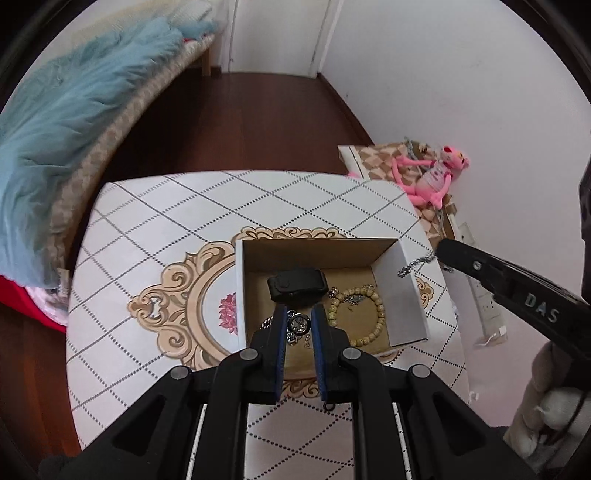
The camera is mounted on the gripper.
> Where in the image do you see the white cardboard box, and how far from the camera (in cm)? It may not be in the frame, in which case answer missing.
(403, 292), 23.6 centimetres
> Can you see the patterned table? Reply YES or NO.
YES
